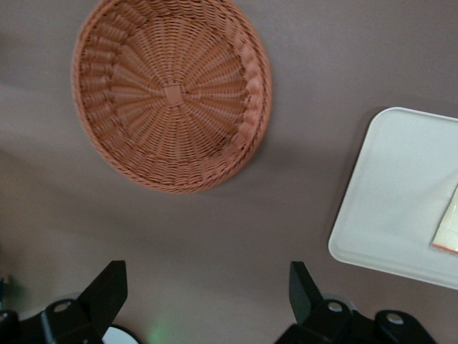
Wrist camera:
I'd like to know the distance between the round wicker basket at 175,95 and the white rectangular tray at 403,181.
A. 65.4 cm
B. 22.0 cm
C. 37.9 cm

C

